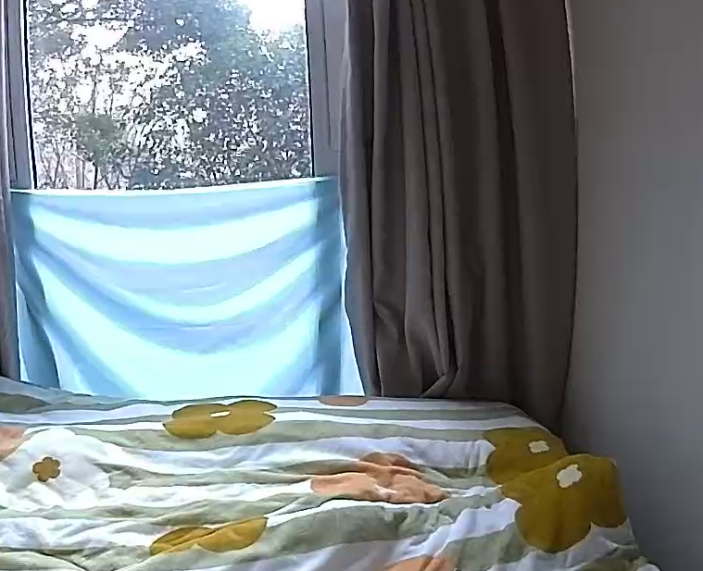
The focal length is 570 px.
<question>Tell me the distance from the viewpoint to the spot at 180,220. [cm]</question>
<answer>154.9</answer>
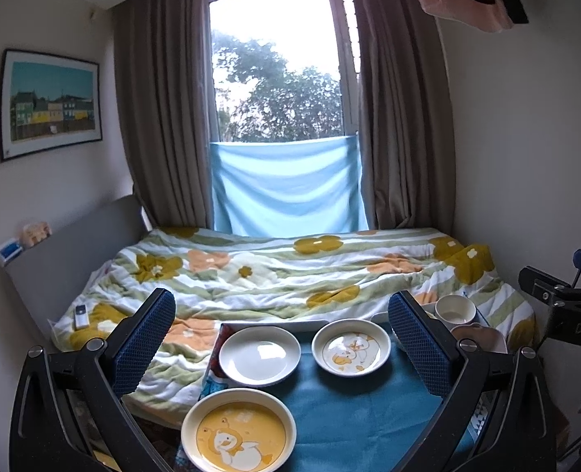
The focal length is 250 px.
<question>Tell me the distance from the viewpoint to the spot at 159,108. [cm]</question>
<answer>119.7</answer>
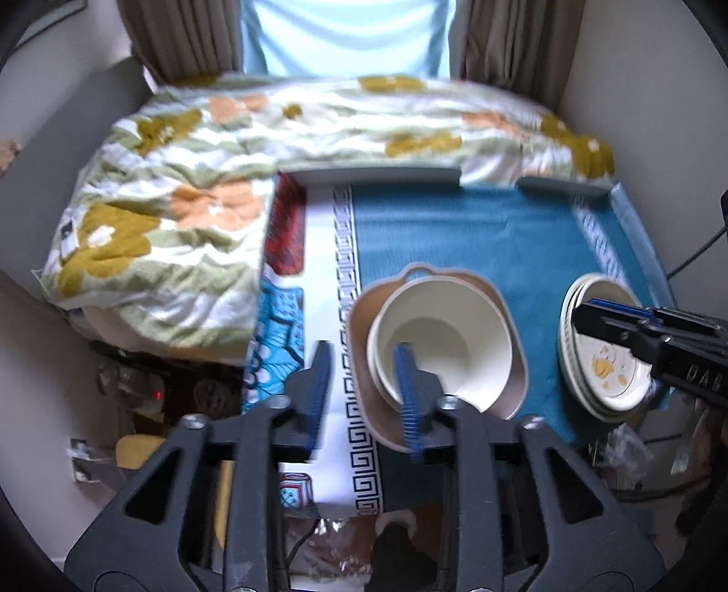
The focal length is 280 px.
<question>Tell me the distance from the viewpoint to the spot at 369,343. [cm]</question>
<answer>21.8</answer>
